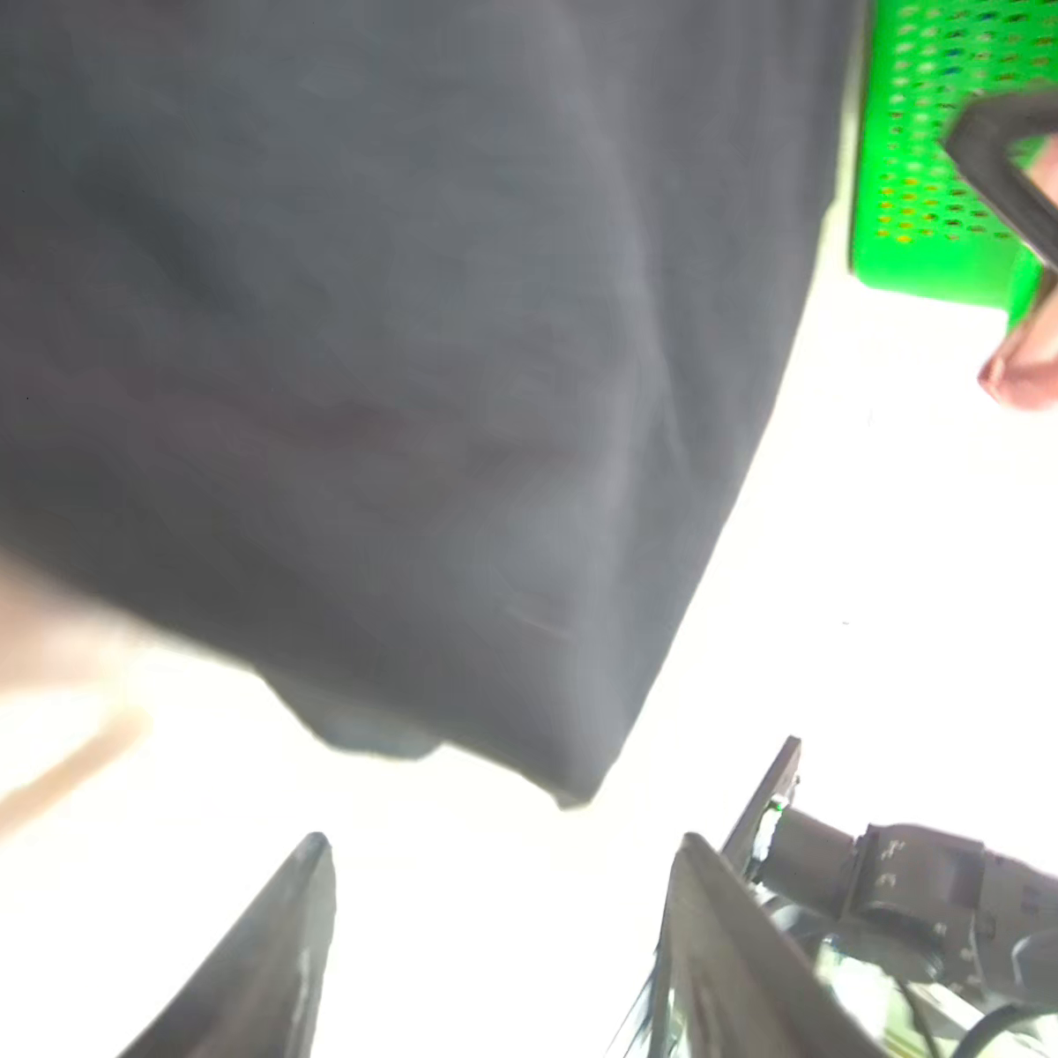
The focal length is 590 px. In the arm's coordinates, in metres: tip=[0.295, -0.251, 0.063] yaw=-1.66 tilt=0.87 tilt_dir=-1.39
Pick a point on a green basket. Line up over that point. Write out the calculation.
Green basket: at (948, 49)
Where the gripper would land: (301, 731)
Gap right in the image ≈ 0.354 m
Gap up in the image ≈ 0.216 m
Image right, in the arm's axes = (cos(yaw), sin(yaw)) = (cos(-1.66), sin(-1.66)) = (-0.089, -0.996)
Image up, in the arm's axes = (-sin(yaw), cos(yaw)) = (0.996, -0.089)
Move = gap right · image right + gap up · image up = 0.354 · (-0.089, -0.996) + 0.216 · (0.996, -0.089) = (0.184, -0.372) m
Target = tip + move = (0.295, -0.251) + (0.184, -0.372) = (0.479, -0.623) m
Distance to move = √(0.184² + (-0.372)²) = 0.415 m
Lined up before the move (within 0.02 m)? 0.415 ≥ 0.02, so no
